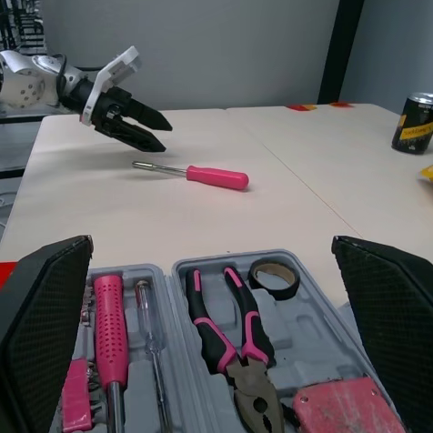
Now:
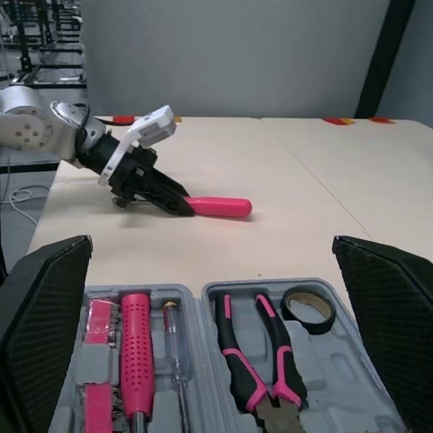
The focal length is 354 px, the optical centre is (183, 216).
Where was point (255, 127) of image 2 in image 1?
[221, 118]
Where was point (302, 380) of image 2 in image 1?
[269, 341]
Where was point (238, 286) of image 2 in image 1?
[207, 262]
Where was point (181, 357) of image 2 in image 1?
[154, 329]
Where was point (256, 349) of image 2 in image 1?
[225, 318]
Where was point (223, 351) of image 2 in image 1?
[194, 321]
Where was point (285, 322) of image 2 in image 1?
[252, 290]
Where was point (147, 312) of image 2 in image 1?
[120, 291]
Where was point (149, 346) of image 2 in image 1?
[123, 322]
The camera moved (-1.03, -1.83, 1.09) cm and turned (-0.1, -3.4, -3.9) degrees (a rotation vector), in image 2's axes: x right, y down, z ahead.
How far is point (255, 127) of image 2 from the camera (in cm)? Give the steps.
Match in image 1: (221, 118)
Lens distortion: small
With the camera's turn undone = (221, 118) rotated by (0.1, 3.4, 3.9) degrees = (249, 120)
Shift in y = 120 − 127 = -7 px, too small to triangulate
Depth ≈ 72.2 cm
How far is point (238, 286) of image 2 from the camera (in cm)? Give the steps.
Match in image 1: (207, 262)
Lens distortion: small
With the camera's turn undone = (207, 262) rotated by (0.1, 3.4, 3.9) degrees = (225, 264)
Shift in y = 264 − 286 = -22 px
Pixels from centre = 264 − 216 = 48 px
Depth = (focal length × move down − pixels from centre × move ahead) ÷ shift = (354 × (-1.83) − 48 × 1.09) ÷ (-22) = (-647.82 − 52.32) ÷ (-22) = -700.14 ÷ (-22) = 31.8 cm
